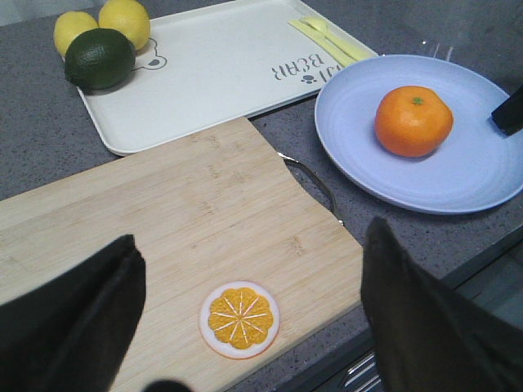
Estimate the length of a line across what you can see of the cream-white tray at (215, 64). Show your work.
True span ≈ 32.3 cm
Opposite edges: (86, 104), (303, 35)
Apparent span = √((303 - 86)² + (104 - 35)²) = 228 px
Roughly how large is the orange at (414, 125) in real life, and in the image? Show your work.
True span ≈ 7.5 cm
Opposite edges: (386, 94), (435, 148)
Apparent span = √((435 - 386)² + (148 - 94)²) = 73 px
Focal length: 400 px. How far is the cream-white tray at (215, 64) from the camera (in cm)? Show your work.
Depth = focal length × true span / apparent span = 400 × 32.3 / 228 = 56.7 cm
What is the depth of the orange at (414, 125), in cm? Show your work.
Depth = focal length × true span / apparent span = 400 × 7.5 / 73 = 41.1 cm
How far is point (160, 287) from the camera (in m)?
0.32
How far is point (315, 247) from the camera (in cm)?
34.2
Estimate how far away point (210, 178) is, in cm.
39.4
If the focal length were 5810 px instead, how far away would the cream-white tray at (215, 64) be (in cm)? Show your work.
Depth = focal length × true span / apparent span = 5810 × 32.3 / 228 = 823.1 cm
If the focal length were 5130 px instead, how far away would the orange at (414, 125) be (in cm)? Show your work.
Depth = focal length × true span / apparent span = 5130 × 7.5 / 73 = 527.1 cm
